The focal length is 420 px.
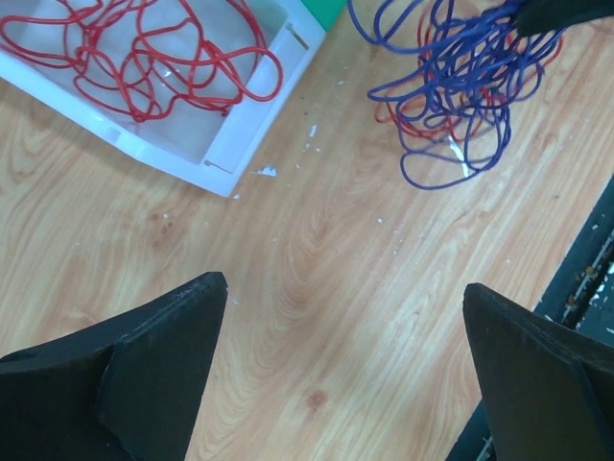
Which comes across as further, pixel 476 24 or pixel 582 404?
pixel 476 24

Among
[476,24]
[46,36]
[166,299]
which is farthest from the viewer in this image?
[46,36]

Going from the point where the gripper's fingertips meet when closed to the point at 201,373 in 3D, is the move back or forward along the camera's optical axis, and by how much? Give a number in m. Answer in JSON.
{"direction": "back", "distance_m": 0.019}

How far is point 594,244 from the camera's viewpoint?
0.303 metres

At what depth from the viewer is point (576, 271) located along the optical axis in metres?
0.308

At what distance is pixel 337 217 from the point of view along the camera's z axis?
0.298 m

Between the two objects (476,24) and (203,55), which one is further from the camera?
(203,55)

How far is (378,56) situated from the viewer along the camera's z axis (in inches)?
11.23

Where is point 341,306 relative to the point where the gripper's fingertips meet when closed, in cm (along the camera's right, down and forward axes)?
(1.2, 3.6, 15.6)

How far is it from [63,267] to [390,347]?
0.241 metres

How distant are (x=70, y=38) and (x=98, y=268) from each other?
152mm

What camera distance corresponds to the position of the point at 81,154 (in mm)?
295

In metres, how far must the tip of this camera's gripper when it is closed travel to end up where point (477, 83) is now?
0.101

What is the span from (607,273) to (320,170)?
0.237 m

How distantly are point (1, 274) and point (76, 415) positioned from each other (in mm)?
290

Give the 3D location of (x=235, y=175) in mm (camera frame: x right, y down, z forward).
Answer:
(-44, -34, 263)

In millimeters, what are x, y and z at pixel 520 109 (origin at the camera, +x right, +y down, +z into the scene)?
(155, -87, 287)

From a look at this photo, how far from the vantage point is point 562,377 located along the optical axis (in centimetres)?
7.5

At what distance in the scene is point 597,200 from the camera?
0.293 m

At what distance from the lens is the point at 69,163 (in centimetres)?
29.6

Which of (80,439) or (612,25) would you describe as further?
(612,25)

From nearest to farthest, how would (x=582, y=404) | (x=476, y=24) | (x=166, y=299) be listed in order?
(x=582, y=404) → (x=166, y=299) → (x=476, y=24)

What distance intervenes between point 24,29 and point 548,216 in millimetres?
375

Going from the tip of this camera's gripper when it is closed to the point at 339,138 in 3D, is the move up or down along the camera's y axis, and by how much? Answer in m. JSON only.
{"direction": "up", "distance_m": 0.084}

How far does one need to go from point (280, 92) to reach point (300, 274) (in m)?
0.125

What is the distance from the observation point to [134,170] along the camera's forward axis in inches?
11.66

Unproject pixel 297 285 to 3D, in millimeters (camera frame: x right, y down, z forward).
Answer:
(-6, 40, 303)
